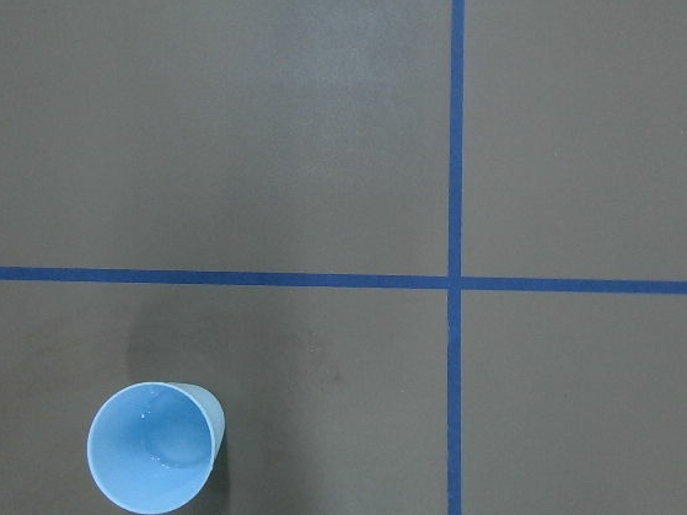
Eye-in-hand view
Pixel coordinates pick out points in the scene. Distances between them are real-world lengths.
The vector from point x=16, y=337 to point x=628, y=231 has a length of 47 centimetres.
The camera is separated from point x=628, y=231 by 44 centimetres.
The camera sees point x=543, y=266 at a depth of 43 centimetres.
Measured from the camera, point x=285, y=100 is 45 centimetres away.
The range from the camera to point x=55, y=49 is 45 centimetres.
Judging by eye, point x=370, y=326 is 43 centimetres from the camera.
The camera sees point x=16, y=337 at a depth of 42 centimetres.
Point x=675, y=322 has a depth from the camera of 43 centimetres.
